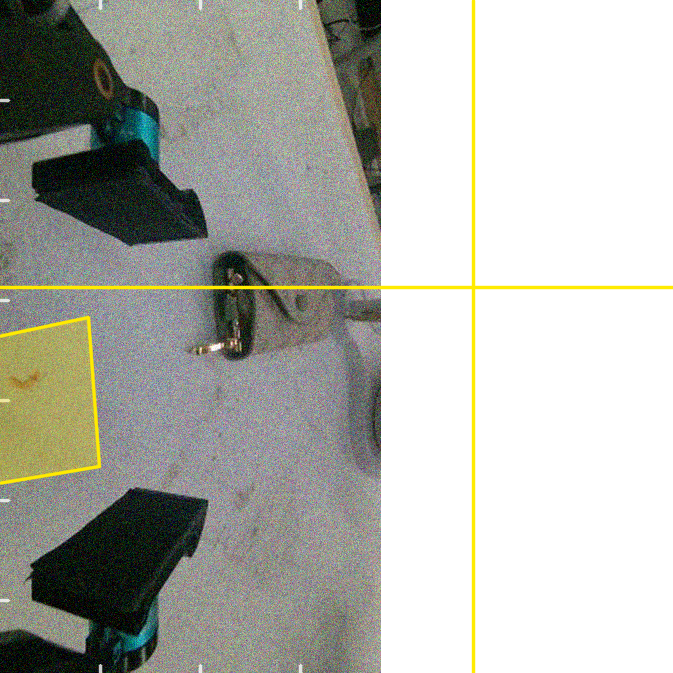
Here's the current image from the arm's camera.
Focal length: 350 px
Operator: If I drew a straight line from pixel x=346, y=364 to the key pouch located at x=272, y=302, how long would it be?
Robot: ~183 millimetres.
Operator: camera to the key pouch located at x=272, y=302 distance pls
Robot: ~198 millimetres.
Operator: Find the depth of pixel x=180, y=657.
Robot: ~189 millimetres.
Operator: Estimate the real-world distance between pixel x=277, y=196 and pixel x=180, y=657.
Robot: ~295 millimetres.
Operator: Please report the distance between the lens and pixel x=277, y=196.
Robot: ~251 millimetres.
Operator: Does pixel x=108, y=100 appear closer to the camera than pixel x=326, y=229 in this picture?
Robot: Yes.
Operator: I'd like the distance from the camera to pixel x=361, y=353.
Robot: ~329 millimetres.
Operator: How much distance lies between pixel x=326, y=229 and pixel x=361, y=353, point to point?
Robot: ~122 millimetres.
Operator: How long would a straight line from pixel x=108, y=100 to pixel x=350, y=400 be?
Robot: ~347 millimetres.
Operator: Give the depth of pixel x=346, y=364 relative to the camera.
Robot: ~339 millimetres.
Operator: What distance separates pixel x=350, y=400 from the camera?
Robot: ~345 millimetres.
